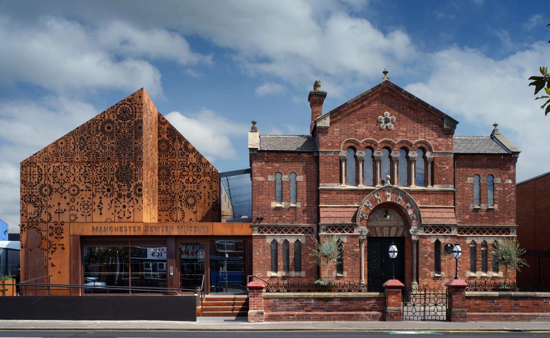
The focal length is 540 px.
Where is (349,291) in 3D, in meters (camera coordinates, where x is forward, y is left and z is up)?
(22.88, -3.12, -5.15)

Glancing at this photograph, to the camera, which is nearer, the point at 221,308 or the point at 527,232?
the point at 221,308

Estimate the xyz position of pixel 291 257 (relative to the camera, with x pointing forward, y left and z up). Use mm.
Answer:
(24750, -752, -4006)

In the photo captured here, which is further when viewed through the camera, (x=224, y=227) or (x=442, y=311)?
(x=224, y=227)

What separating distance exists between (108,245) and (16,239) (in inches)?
1483

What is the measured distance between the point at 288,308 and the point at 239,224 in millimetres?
6131

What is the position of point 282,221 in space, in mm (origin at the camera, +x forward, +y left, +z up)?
(24984, -326, -2407)

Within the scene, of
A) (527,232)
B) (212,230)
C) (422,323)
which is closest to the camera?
(422,323)

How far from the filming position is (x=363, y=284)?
77.8ft

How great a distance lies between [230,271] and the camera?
25.4 meters

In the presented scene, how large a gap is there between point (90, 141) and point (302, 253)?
11163 mm

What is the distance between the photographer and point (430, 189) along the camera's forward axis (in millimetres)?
24969

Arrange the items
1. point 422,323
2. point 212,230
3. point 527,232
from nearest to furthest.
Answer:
point 422,323
point 212,230
point 527,232

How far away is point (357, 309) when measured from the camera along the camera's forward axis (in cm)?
1997

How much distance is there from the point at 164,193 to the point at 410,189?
1228 cm

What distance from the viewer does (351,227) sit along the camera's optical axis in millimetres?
24547

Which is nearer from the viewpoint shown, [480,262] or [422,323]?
[422,323]

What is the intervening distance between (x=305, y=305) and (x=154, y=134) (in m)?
12.5

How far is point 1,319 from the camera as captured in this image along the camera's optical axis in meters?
20.4

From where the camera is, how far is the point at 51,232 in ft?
81.6

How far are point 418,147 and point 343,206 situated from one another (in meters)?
4.54

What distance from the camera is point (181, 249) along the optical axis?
83.5ft

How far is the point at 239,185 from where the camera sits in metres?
30.3
